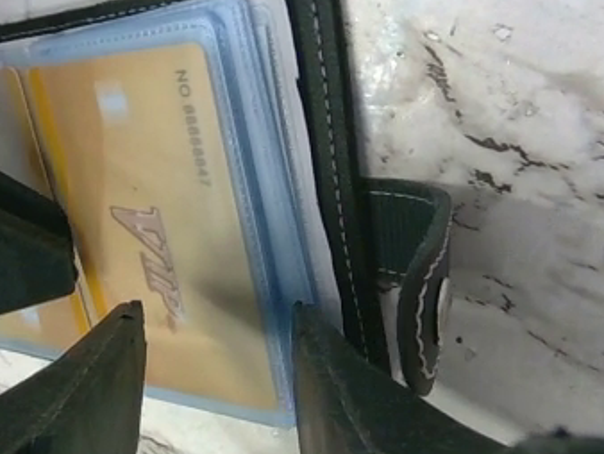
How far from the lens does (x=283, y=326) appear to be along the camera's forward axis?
15.4 centimetres

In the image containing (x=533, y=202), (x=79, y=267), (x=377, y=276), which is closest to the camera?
(x=533, y=202)

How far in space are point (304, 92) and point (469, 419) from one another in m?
0.075

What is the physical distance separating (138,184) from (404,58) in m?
0.067

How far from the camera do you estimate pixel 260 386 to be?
6.45 inches

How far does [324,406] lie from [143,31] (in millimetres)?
89

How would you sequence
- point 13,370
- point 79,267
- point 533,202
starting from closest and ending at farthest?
1. point 533,202
2. point 79,267
3. point 13,370

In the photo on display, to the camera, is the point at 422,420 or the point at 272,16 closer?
the point at 422,420

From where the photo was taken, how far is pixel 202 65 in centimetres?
13.7

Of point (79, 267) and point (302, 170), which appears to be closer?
point (302, 170)

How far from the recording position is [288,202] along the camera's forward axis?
0.142 metres

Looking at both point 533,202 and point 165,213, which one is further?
point 165,213

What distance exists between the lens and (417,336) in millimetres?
132

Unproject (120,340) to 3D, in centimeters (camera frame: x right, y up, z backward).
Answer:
(-3.1, -1.9, -11.7)

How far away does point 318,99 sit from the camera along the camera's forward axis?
0.436ft

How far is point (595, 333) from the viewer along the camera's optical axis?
0.127 metres

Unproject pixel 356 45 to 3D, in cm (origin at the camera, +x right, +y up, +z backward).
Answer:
(1.0, 3.3, -13.0)

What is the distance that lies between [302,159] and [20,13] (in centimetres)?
9.2

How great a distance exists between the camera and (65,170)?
171 mm

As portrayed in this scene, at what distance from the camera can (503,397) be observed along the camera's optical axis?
14.2 centimetres

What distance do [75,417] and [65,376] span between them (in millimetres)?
14

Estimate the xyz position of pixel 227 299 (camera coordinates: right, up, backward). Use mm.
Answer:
(-17, -16, -158)

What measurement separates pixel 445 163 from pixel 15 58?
0.110m
